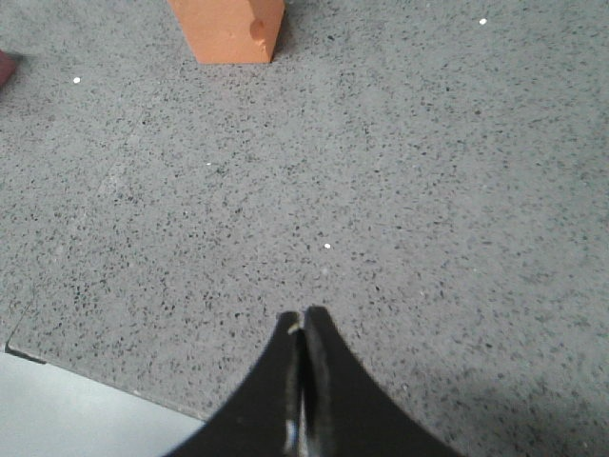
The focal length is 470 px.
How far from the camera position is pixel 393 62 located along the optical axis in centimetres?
32.9

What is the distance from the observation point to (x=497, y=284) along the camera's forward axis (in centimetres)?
24.1

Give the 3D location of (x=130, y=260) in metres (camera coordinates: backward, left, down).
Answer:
(-0.296, 0.107, 0.027)

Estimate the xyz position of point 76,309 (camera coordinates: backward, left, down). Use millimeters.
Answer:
(-287, 137, 56)

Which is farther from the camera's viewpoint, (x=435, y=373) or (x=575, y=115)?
(x=575, y=115)

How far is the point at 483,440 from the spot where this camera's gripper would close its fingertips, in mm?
138

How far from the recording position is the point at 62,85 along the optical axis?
0.395 m

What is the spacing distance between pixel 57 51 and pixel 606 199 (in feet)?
1.427

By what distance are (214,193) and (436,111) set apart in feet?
0.500

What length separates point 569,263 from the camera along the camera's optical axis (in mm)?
238

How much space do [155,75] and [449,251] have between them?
266 millimetres

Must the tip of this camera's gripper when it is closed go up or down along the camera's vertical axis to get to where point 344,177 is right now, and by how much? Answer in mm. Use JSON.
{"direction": "up", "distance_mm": 57}

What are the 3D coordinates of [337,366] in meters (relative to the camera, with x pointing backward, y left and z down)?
(-0.085, -0.006, 0.027)

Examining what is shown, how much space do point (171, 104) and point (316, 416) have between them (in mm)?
316

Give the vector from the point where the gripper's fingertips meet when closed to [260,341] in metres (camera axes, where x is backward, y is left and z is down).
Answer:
(-0.137, 0.025, 0.035)

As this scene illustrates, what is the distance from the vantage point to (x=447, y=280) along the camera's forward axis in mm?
247

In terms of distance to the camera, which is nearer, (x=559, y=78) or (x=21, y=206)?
(x=559, y=78)

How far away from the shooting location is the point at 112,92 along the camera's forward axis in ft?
1.236

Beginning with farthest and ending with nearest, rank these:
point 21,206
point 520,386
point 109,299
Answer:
point 21,206
point 109,299
point 520,386

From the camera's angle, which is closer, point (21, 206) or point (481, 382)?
point (481, 382)

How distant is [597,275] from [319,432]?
8.39 inches

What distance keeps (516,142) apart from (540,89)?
0.141 ft

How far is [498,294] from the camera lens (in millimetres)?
238

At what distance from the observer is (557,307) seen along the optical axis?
22.9 cm

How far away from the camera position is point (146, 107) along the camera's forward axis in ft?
1.184

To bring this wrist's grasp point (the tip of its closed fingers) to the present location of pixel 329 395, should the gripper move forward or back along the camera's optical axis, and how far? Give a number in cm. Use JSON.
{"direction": "back", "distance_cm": 4.1}

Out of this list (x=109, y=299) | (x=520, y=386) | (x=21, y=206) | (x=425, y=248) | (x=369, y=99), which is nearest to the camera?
(x=520, y=386)
